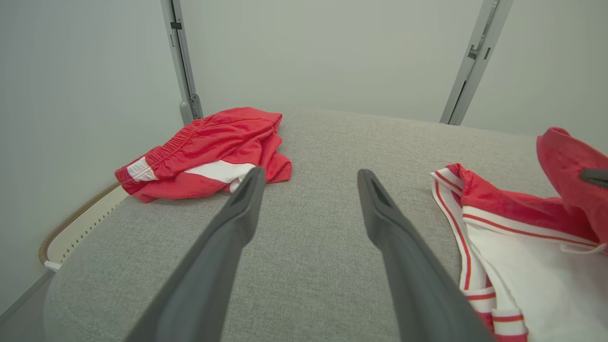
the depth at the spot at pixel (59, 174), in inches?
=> It's 18.5in away.
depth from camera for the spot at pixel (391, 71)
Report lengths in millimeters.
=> Roughly 786mm.
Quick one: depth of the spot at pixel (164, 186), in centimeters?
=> Maybe 27.4cm.
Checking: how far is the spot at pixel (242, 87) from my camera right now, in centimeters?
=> The depth is 91.5cm.
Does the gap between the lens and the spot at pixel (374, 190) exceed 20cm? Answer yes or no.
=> no
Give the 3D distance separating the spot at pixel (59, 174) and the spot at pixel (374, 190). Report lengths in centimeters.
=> 66.6cm
